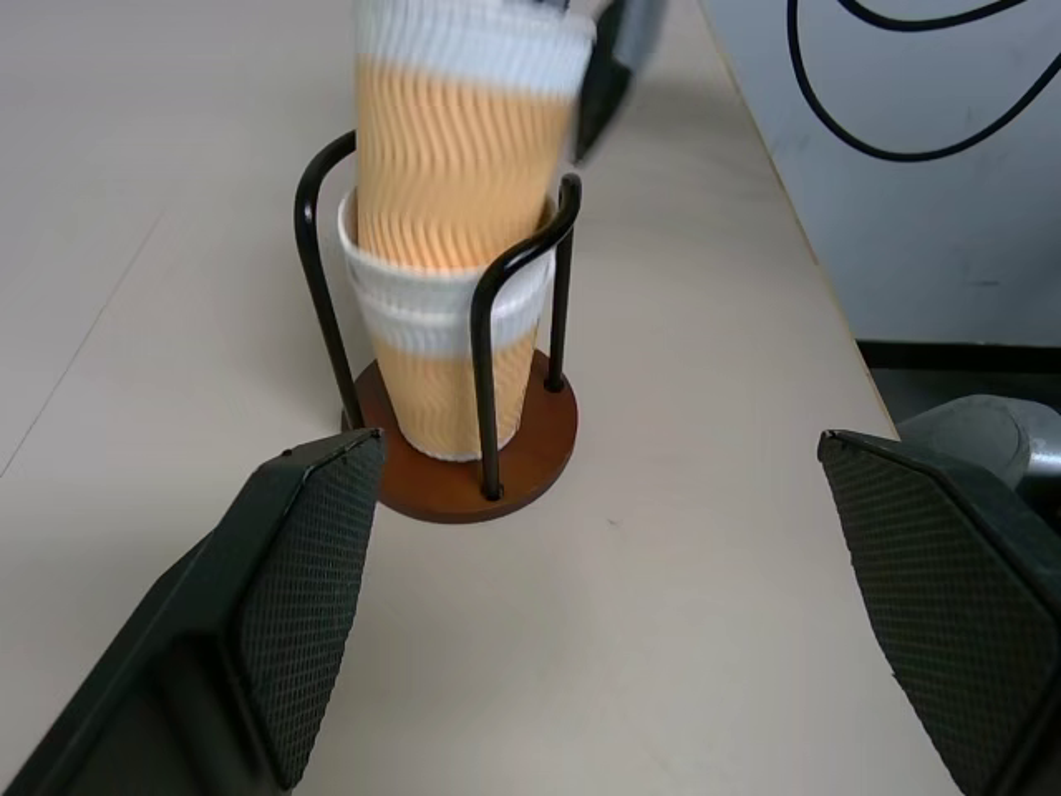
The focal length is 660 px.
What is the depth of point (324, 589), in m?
0.078
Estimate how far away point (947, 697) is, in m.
0.072
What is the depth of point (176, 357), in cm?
32.3
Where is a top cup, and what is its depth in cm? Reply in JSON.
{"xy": [469, 83], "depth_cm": 16.3}
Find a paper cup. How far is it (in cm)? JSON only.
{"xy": [421, 347], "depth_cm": 22.3}
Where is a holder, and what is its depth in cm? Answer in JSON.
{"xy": [433, 490], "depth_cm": 27.1}
